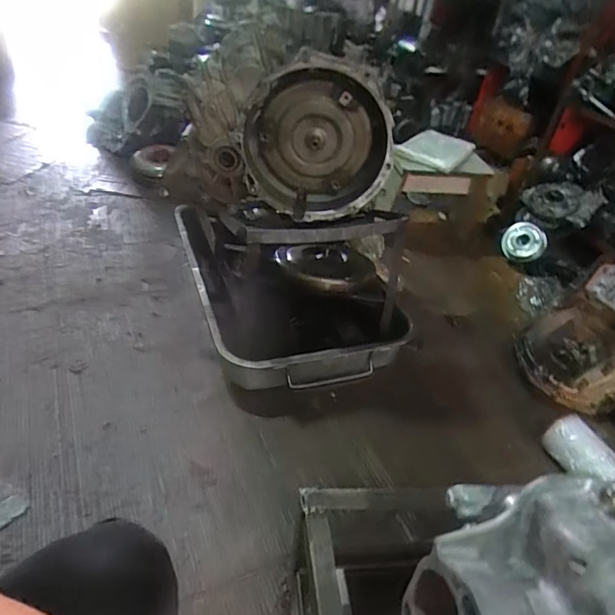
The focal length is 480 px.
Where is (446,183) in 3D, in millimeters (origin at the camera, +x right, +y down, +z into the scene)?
(549, -488, 1900)

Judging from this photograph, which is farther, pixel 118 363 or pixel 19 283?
pixel 19 283

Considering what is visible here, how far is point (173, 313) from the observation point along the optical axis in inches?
55.63

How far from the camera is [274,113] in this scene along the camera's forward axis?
1077 millimetres

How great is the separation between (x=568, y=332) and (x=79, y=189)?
7.483 ft

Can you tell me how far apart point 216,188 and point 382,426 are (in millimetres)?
740

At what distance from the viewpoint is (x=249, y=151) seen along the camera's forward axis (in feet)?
3.716

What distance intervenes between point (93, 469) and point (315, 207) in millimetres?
756

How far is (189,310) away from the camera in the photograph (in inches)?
55.79

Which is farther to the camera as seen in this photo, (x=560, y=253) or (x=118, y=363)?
(x=560, y=253)

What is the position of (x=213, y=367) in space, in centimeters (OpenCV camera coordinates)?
(-23.4, 14.9, 119.4)

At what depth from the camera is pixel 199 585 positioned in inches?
32.38

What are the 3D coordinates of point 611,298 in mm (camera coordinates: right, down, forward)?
(895, -28, 1418)

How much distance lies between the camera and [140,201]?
2.233m

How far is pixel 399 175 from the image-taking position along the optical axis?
1710 millimetres

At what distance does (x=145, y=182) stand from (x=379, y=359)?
1705mm

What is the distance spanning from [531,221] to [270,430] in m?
1.367

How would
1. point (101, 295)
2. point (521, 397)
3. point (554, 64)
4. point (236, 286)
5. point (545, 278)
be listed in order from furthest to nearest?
point (554, 64) → point (545, 278) → point (101, 295) → point (236, 286) → point (521, 397)

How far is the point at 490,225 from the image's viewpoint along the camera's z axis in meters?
2.217

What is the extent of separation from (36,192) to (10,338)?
4.362 feet

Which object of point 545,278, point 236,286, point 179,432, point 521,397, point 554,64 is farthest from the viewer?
point 554,64

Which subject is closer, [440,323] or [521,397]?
[521,397]

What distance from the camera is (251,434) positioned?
1054 millimetres
